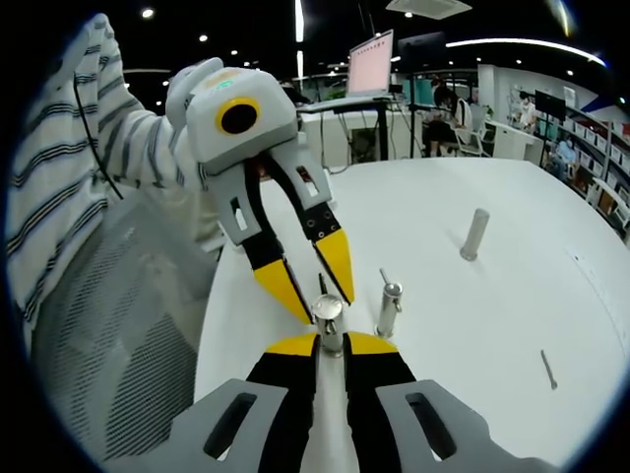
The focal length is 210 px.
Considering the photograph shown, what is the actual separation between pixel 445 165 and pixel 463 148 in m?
1.83

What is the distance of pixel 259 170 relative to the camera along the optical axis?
15.6 centimetres

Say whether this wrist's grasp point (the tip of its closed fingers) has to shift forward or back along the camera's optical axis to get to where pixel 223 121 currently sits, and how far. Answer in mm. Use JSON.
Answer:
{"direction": "back", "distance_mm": 31}

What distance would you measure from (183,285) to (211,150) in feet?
0.64

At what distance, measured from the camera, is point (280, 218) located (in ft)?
1.14

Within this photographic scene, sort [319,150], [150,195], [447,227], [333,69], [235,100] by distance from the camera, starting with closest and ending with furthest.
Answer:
1. [235,100]
2. [150,195]
3. [447,227]
4. [319,150]
5. [333,69]

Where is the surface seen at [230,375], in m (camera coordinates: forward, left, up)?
(0.147, 0.086, -0.122)

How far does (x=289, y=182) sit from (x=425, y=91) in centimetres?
188.1

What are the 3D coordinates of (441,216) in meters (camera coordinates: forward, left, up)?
(0.298, -0.187, 0.040)

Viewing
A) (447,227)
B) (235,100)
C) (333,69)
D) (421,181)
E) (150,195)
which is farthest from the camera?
(333,69)

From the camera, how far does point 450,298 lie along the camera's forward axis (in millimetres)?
185

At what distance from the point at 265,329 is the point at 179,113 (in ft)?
0.65

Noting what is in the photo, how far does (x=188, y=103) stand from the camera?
0.299 ft

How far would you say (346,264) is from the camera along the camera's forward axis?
131 mm

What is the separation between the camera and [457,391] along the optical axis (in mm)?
110

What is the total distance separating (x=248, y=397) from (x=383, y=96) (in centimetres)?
66.6

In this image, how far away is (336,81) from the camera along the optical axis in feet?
13.88

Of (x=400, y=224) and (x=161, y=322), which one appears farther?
(x=400, y=224)

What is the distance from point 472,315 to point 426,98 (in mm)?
1868

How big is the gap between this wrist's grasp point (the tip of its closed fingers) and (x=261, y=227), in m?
0.09

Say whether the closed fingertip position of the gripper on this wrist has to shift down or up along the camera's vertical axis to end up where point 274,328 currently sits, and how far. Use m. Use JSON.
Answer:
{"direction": "down", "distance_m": 0.024}

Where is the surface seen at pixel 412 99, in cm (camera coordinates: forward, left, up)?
(135.5, -74.1, 120.0)

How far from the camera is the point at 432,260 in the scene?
0.752ft

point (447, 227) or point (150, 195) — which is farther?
point (447, 227)

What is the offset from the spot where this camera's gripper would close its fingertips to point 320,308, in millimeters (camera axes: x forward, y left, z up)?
(1, 7, 19)

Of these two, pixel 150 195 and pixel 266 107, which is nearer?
pixel 266 107

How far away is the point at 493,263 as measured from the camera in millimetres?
205
